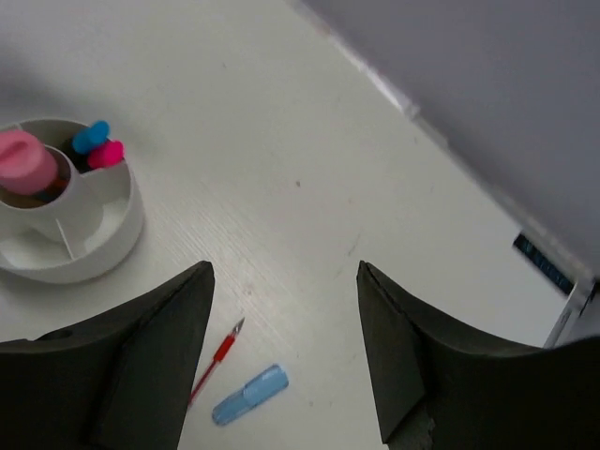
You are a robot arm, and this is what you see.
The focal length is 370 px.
> Along the approach axis only, how far from the fingertips to the red pen?
Roughly 2.5 inches.
> How much lateral travel brings the tool tip in line with the red pen?
Left by 3.2 inches.
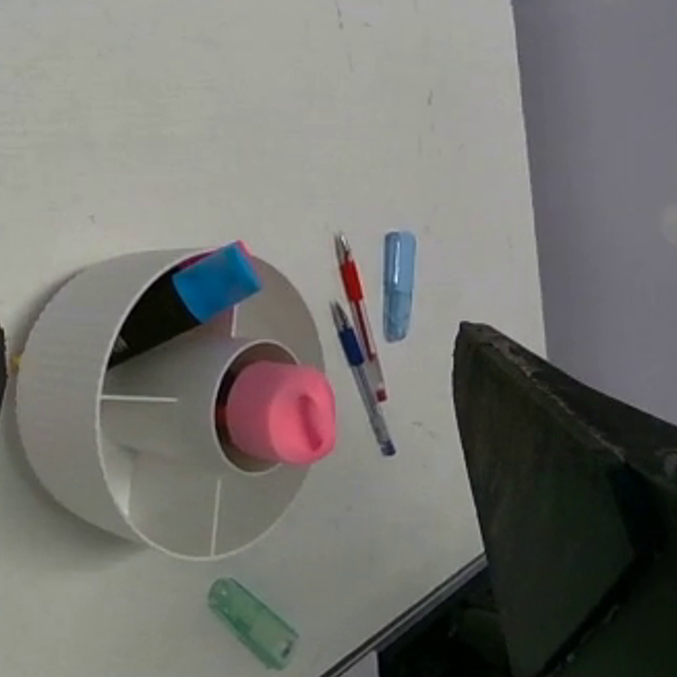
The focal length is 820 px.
> Along the approach axis only, how far from the fingertips to the pink highlighter?
Roughly 3.1 inches.
> How much lateral travel brings the tool tip in line with the pink highlighter?
Right by 0.6 inches.
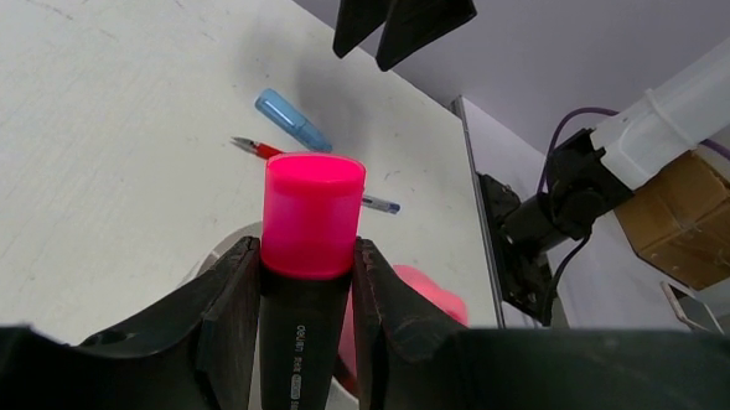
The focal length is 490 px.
> How much lateral travel brings the tool tip in line with the pink highlighter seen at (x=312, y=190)?
Right by 0.1 inches.
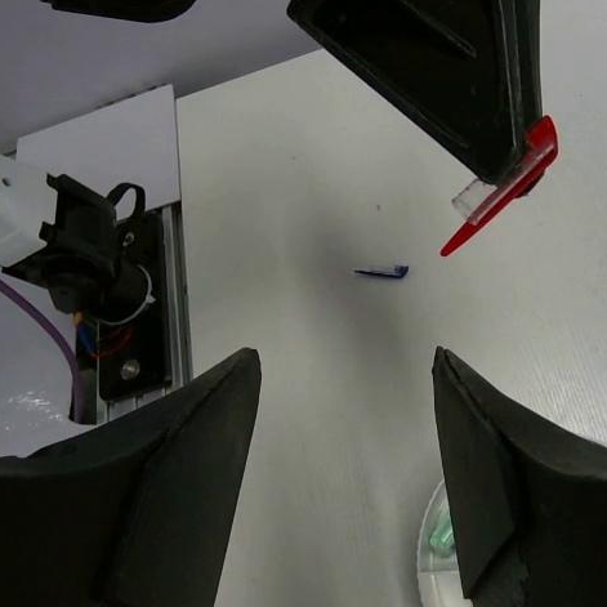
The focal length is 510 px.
> How much lateral travel brings the tool tip in line with the red pen?
Right by 2.2 inches.
